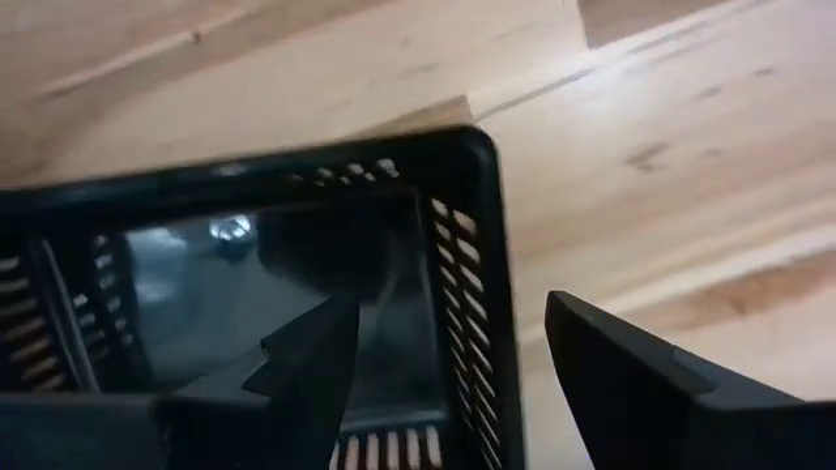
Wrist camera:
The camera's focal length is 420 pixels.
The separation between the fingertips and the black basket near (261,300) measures ninety-one millimetres.
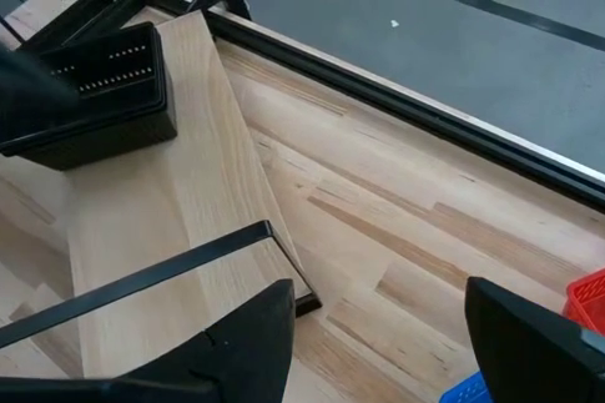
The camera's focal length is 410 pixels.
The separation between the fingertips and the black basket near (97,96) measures four hundred one millimetres.
